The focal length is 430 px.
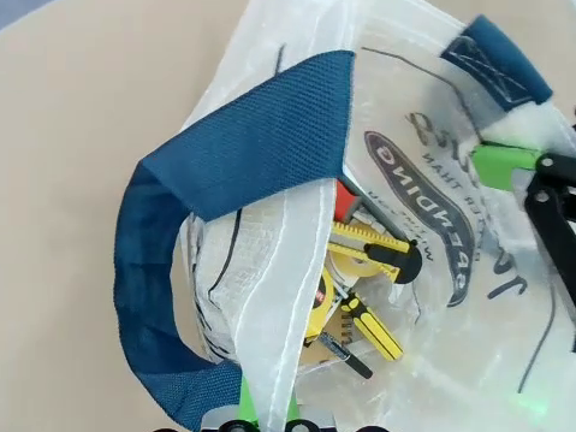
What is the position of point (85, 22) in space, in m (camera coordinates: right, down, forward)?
(-0.194, -0.194, 0.365)

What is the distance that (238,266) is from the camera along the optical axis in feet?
0.430

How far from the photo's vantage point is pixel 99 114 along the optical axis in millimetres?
373

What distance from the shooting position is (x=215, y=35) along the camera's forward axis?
0.394 m

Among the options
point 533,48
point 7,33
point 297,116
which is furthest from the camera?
point 533,48

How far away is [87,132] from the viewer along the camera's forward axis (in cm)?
37.0

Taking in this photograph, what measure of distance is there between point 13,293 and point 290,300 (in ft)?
1.143

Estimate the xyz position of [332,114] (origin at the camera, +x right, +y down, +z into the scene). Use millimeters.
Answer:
(12, -28, 115)

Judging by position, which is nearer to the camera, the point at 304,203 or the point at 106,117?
the point at 304,203

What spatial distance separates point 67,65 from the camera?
1.195 ft

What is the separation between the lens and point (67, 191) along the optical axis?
36.5cm

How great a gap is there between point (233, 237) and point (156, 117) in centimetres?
28.9

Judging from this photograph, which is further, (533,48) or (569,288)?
(533,48)

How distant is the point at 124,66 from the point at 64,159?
0.103 metres

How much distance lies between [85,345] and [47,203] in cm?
13.7

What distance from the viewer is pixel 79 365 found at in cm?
36.2

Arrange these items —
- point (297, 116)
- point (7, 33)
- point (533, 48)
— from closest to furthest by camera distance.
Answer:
point (297, 116)
point (7, 33)
point (533, 48)

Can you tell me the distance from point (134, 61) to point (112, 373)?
29.6cm

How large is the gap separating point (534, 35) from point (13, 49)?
631mm

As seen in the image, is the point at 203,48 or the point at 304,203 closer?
the point at 304,203

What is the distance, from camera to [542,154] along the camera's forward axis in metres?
0.160

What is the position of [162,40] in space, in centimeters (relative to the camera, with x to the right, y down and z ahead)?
(-11.8, -17.0, 38.2)

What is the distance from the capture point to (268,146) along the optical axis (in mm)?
123
